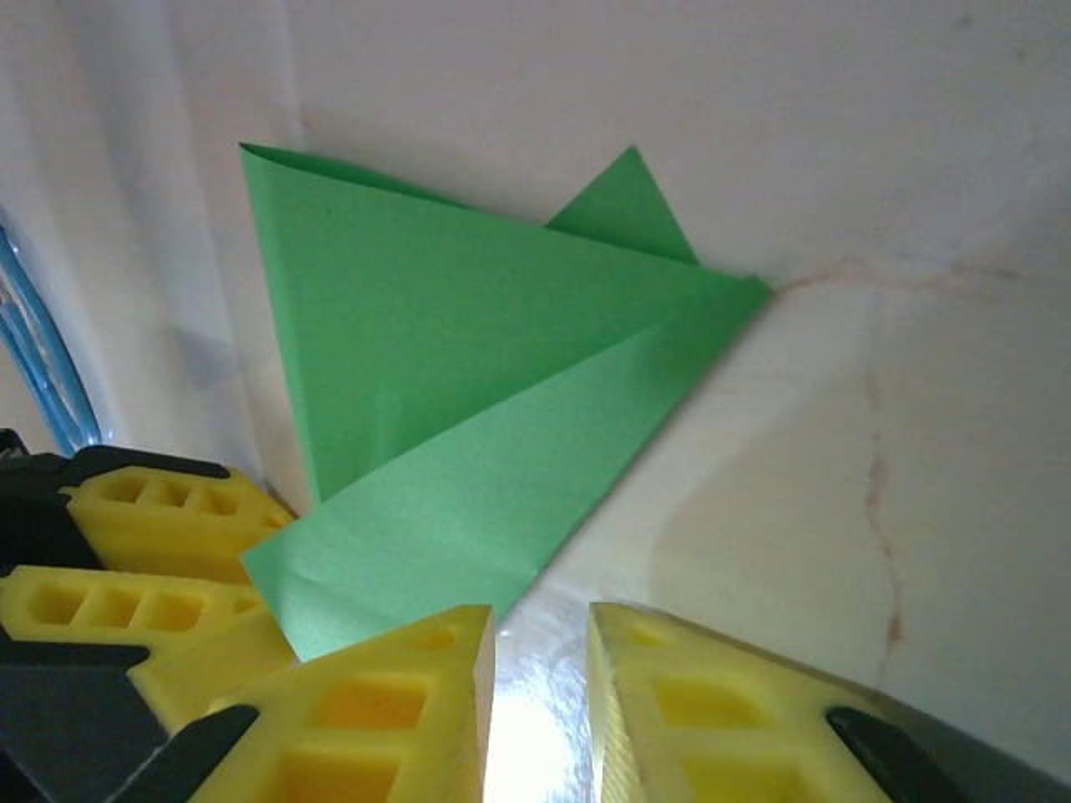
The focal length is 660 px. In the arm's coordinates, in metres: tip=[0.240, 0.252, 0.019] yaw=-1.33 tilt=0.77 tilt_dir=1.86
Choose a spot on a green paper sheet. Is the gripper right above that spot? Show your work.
Green paper sheet: at (486, 367)
Spot straight below the gripper: (580, 605)
Error right in the picture ≈ -0.017 m
Error up in the picture ≈ 0.035 m
Picture right, in the arm's axes = (cos(yaw), sin(yaw)) = (cos(-1.33), sin(-1.33)) = (0.238, -0.971)
Picture up, in the arm's axes = (-sin(yaw), cos(yaw)) = (0.971, 0.238)
Move = error right × picture right + error up × picture up = -0.017 × (0.238, -0.971) + 0.035 × (0.971, 0.238) = (0.030, 0.025) m
Goal = tip + move = (0.240, 0.252) + (0.030, 0.025) = (0.270, 0.277) m
Distance to move = √(0.030² + 0.025²) = 0.039 m
Lined up (within 0.02 m)? 0.039 ≥ 0.02, so no
